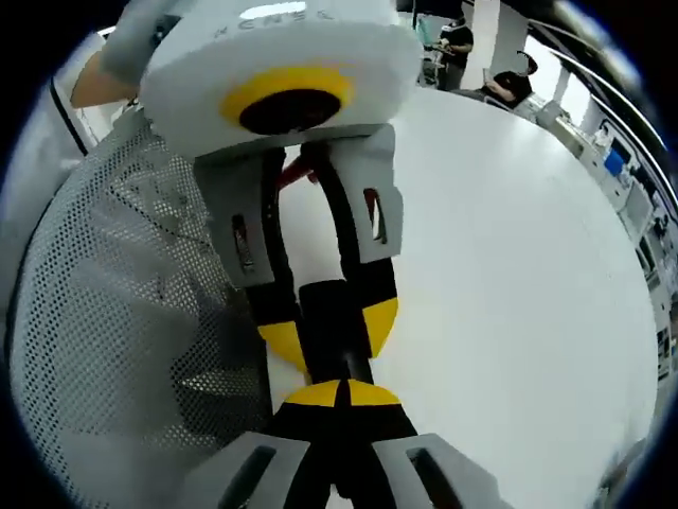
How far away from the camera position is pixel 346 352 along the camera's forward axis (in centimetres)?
14.0

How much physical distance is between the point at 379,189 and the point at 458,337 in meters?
0.128

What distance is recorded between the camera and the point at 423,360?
5.70 inches

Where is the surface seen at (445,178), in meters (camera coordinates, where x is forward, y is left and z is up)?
(0.241, -0.133, 0.116)

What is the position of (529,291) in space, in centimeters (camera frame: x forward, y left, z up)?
(16.8, -19.4, -2.0)

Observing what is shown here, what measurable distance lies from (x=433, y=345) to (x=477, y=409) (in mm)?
68

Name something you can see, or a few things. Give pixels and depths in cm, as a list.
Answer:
- remote (338, 308): 15.2 cm

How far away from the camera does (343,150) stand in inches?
3.39

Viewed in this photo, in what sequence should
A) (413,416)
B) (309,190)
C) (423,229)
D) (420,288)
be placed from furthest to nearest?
1. (309,190)
2. (423,229)
3. (420,288)
4. (413,416)

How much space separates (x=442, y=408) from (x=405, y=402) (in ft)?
0.098

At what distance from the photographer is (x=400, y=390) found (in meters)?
0.135

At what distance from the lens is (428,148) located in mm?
276

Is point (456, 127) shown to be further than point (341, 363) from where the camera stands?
Yes

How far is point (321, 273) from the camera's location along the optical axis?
17.9 centimetres

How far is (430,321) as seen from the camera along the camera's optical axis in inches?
6.24

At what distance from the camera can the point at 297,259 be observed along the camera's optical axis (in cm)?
18.5

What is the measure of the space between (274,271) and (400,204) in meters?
0.070
